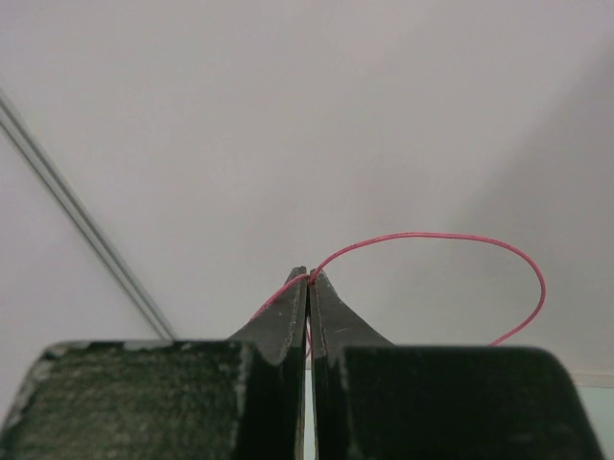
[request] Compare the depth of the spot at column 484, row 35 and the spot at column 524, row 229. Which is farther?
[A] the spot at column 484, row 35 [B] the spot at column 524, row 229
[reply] [B] the spot at column 524, row 229
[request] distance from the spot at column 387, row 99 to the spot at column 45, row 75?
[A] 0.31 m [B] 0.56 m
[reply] [B] 0.56 m
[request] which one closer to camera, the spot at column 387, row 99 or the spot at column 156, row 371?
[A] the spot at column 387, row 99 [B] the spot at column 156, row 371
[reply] [B] the spot at column 156, row 371
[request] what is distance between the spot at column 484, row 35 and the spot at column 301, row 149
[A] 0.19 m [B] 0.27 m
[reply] [B] 0.27 m
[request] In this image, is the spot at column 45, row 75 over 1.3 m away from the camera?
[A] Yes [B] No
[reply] [B] No
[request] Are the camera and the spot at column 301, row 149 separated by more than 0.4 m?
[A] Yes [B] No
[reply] [A] Yes
